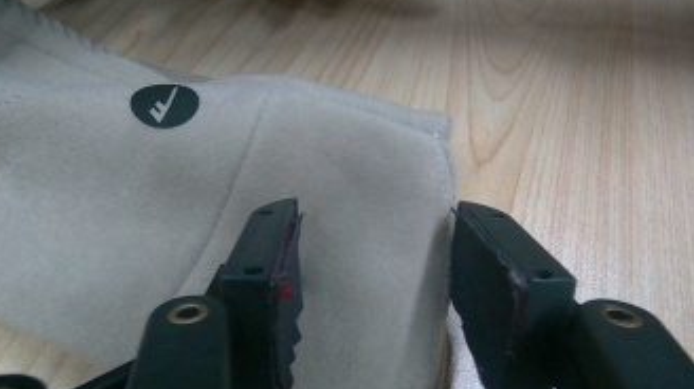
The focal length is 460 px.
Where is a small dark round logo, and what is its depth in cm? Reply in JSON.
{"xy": [163, 104], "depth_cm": 12.0}
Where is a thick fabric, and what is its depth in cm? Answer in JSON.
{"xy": [68, 210], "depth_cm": 10.9}
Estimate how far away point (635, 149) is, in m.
0.147
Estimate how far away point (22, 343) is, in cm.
10.4
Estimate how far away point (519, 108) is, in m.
0.155
